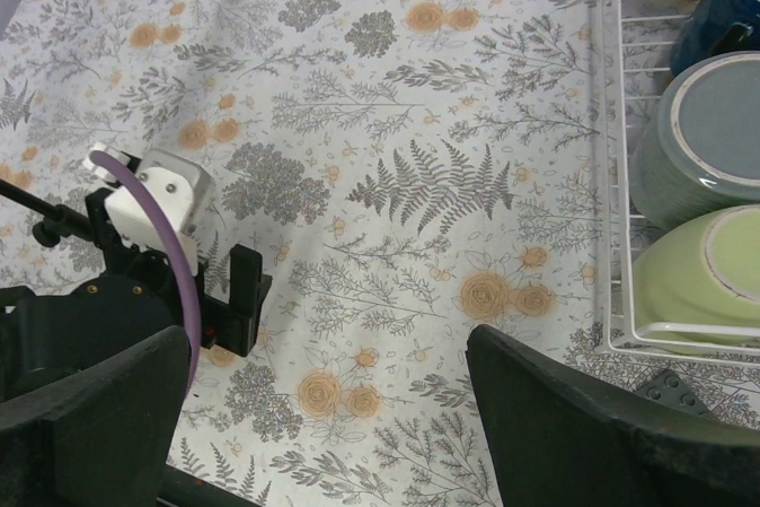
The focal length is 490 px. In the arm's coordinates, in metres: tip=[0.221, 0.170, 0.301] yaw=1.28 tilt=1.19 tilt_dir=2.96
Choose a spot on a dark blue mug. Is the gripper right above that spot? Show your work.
Dark blue mug: pixel (732, 25)
Going straight down, the gripper lands at: (420, 395)
Offset right in the image: about 0.231 m
Offset up in the image: about 0.231 m
Image right, in the arm's axes = (cos(yaw), sin(yaw)) = (cos(1.28), sin(1.28)) = (0.287, 0.958)
Image up, in the arm's axes = (-sin(yaw), cos(yaw)) = (-0.958, 0.287)
Move = offset right * image right + offset up * image up = 0.231 * (0.287, 0.958) + 0.231 * (-0.958, 0.287) = (-0.155, 0.288) m
New position = tip + move = (0.221, 0.170) + (-0.155, 0.288) = (0.066, 0.458) m
Length of the move = sqrt((-0.155)^2 + 0.288^2) = 0.327 m
Lined up (within 0.02 m)? 0.327 >= 0.02, so no
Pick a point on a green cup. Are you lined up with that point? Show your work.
Green cup: pixel (718, 273)
Going straight down, the gripper lands at: (420, 395)
Offset right in the image: about 0.176 m
Offset up in the image: about 0.052 m
Image right, in the arm's axes = (cos(yaw), sin(yaw)) = (cos(1.28), sin(1.28)) = (0.287, 0.958)
Image up, in the arm's axes = (-sin(yaw), cos(yaw)) = (-0.958, 0.287)
Move = offset right * image right + offset up * image up = 0.176 * (0.287, 0.958) + 0.052 * (-0.958, 0.287) = (0.001, 0.184) m
New position = tip + move = (0.221, 0.170) + (0.001, 0.184) = (0.222, 0.354) m
Length of the move = sqrt(0.001^2 + 0.184^2) = 0.184 m
Lined up (within 0.02 m)? 0.184 >= 0.02, so no
